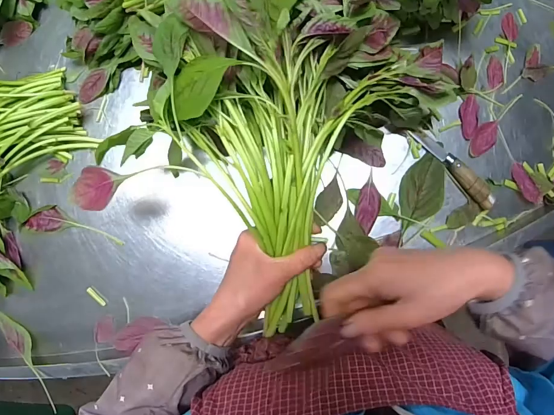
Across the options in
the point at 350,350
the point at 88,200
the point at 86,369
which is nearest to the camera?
the point at 350,350

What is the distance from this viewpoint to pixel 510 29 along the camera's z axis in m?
0.456

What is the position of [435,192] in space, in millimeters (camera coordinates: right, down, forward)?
(205, -14, 451)

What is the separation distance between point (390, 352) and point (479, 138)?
33.7cm

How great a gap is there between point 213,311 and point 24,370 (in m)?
0.378

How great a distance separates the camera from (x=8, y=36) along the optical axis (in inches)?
17.50

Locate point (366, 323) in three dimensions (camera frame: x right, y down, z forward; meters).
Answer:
(0.064, 0.083, 0.251)

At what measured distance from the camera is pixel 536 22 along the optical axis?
18.03 inches

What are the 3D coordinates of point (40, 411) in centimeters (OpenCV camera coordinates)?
(-92.3, 88.3, 112.7)

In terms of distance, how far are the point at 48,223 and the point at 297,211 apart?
35.3 centimetres

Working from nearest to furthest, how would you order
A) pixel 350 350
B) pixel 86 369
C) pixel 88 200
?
pixel 350 350 → pixel 88 200 → pixel 86 369

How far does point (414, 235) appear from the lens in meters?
0.465

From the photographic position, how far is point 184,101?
0.311 metres

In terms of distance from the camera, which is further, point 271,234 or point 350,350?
point 271,234

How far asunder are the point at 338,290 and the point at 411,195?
25.1 centimetres

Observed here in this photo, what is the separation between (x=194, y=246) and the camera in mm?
466

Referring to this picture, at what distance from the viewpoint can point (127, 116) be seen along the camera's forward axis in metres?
0.462

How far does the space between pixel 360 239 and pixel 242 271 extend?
0.608 ft

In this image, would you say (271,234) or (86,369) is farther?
(86,369)

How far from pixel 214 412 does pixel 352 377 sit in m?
0.103

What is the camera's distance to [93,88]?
447 mm

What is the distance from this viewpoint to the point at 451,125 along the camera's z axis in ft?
1.527
